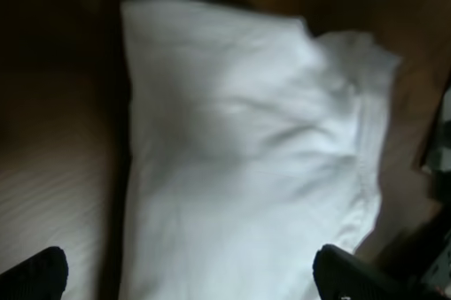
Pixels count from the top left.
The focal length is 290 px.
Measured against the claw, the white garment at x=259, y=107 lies right.
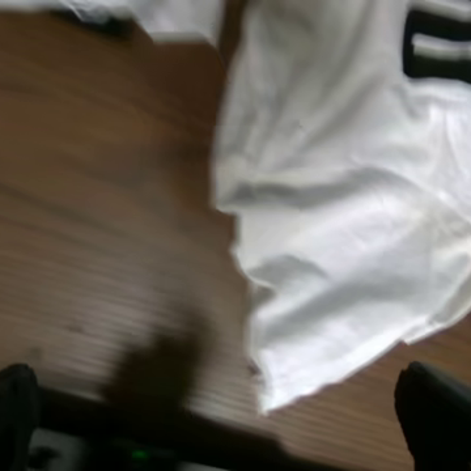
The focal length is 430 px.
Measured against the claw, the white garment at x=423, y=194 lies right.
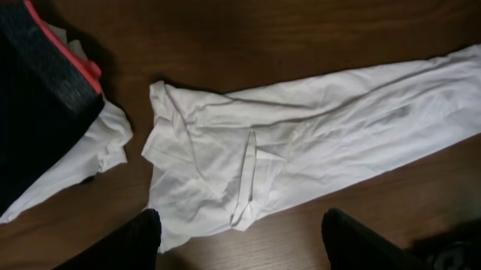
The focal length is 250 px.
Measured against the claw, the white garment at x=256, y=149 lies right.
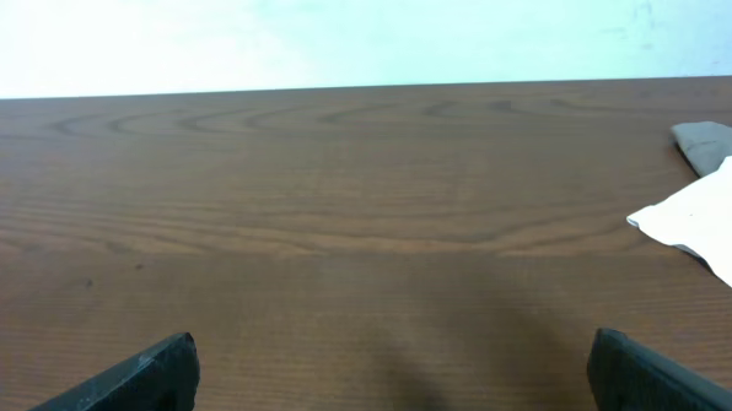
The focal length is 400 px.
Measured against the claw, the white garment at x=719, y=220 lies right.
